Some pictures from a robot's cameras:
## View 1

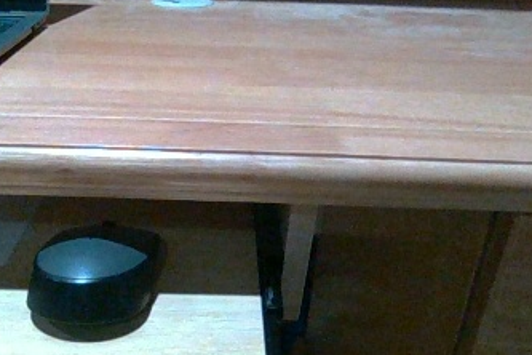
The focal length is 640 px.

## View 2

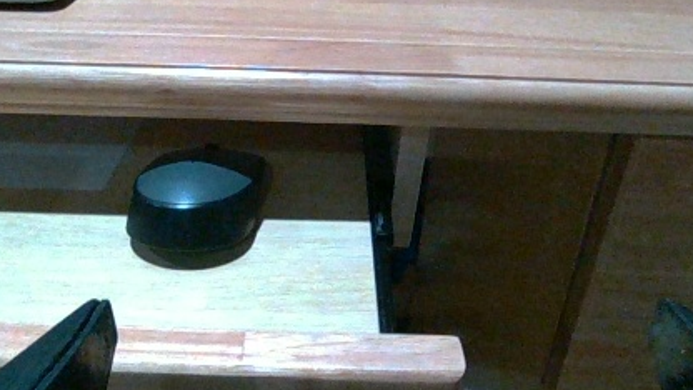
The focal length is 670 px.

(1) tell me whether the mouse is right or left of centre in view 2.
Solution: left
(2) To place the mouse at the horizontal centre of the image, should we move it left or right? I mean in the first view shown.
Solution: right
